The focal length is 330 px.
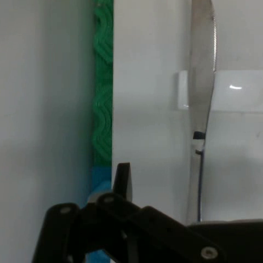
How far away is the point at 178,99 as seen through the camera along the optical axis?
0.857 ft

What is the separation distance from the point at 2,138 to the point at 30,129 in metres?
0.047

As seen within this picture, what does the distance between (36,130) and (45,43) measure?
119 millimetres

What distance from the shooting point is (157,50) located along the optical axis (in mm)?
281

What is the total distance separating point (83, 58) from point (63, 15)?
0.251 feet

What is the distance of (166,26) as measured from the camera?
0.910 feet

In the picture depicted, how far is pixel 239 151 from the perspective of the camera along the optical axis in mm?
254

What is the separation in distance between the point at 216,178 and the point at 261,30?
11.9 cm

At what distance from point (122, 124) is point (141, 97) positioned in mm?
29

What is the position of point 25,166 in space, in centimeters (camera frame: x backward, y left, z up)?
(-43.2, 13.4, -4.5)

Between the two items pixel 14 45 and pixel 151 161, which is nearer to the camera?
pixel 151 161

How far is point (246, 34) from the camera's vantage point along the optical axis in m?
0.251

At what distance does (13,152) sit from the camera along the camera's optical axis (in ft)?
1.352

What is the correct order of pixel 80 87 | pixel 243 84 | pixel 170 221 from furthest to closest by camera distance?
1. pixel 80 87
2. pixel 243 84
3. pixel 170 221

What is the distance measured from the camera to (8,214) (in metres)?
0.410

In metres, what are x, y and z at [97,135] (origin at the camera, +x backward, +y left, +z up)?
(-0.555, 0.056, -0.006)

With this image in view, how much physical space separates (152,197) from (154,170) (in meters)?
0.023

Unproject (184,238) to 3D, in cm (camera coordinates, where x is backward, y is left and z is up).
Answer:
(-10.1, -1.6, -3.3)

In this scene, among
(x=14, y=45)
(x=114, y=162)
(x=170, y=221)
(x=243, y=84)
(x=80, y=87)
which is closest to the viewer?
(x=170, y=221)

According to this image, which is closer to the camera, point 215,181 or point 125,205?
point 125,205

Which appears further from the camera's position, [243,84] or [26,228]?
[26,228]

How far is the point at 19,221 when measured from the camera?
1.400ft

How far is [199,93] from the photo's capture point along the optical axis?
24.4 cm
